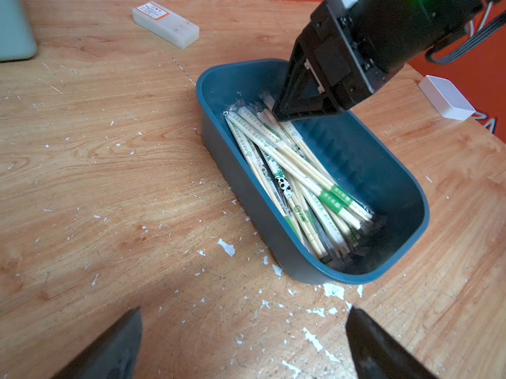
<question>can u tell if the small white block @ <165, 23> is left or right of gripper</question>
<answer>Left.</answer>
<question>What's the along-axis gap between the gripper tips and the small white block @ <165, 23>?</question>
<answer>36.9 centimetres.</answer>
<question>How far vertically does the small white block @ <165, 23> sit from the gripper's forward line, in the gripper's own frame?</question>
<answer>Up 15.3 centimetres.</answer>
